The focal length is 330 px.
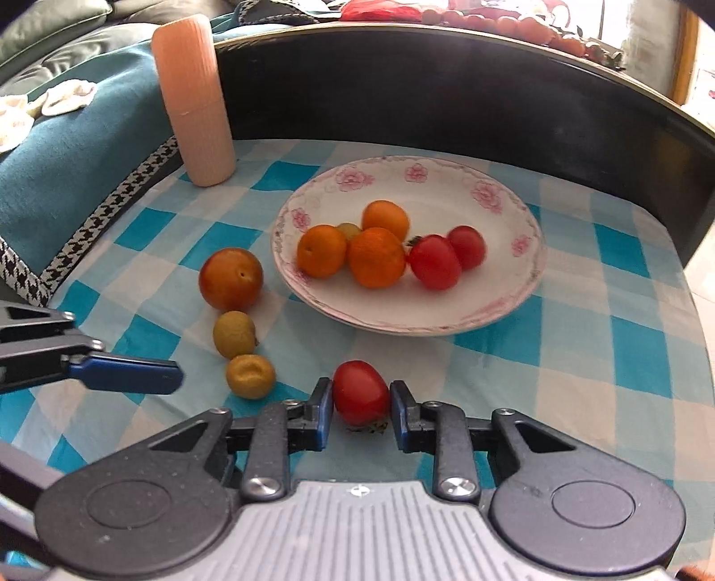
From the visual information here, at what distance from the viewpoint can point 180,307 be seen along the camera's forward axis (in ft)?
0.715

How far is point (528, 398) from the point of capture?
0.163 meters

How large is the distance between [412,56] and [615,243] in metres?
0.252

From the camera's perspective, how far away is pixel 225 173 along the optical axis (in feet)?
1.032

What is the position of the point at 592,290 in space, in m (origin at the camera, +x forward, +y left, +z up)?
(0.204, -0.173, 0.015)

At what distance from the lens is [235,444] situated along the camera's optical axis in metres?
0.086

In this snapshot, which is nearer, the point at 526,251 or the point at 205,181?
the point at 526,251

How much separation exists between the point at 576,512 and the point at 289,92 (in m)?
0.408

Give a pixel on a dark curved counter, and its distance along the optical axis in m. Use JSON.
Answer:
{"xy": [447, 94], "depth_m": 0.262}

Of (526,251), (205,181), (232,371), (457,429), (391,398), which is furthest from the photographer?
(205,181)

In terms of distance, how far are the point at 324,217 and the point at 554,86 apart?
0.242m

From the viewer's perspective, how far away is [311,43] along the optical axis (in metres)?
0.251

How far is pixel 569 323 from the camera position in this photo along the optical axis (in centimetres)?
19.0

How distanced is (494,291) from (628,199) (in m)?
0.242

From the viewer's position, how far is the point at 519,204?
21.7 cm

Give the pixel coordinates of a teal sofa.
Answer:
(90, 148)

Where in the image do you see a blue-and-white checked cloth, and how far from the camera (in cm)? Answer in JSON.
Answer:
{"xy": [626, 340], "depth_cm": 17.5}

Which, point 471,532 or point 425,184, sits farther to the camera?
point 425,184

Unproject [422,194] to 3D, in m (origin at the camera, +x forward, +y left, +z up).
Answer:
(0.262, -0.052, 0.096)

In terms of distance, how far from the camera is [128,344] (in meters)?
0.198
